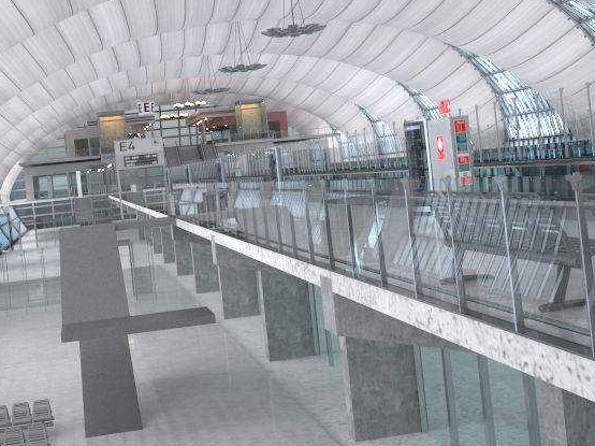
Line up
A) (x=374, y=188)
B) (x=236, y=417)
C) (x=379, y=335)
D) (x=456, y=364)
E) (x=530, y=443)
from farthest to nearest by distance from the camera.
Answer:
(x=236, y=417)
(x=456, y=364)
(x=530, y=443)
(x=379, y=335)
(x=374, y=188)

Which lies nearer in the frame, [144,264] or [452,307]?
[452,307]

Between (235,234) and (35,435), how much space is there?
7793mm

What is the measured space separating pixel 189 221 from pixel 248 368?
22.7 ft

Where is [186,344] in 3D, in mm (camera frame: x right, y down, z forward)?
(-4144, 4491, 35700)

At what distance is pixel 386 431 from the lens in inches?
871

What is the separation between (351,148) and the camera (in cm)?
3191

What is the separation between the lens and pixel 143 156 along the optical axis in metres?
30.4

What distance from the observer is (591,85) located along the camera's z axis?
16.9 m

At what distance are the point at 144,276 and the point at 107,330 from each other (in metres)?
28.0

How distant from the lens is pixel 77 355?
35588 millimetres

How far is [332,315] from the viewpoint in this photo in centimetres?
1145

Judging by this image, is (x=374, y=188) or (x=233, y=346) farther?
(x=233, y=346)

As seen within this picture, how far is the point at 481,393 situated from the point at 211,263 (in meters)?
33.8

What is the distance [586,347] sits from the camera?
18.5ft

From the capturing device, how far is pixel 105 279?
2564 centimetres

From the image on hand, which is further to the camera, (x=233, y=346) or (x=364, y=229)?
(x=233, y=346)

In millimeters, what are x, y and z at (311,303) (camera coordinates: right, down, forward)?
(466, 2643, 31856)

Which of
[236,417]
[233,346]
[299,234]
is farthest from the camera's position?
[233,346]

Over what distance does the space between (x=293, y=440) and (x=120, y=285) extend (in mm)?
6469

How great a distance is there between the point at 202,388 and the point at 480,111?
12101 millimetres

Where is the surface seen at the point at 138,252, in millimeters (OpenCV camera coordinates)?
(-8369, 1513, 49874)

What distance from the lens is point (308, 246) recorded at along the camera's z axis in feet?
40.0
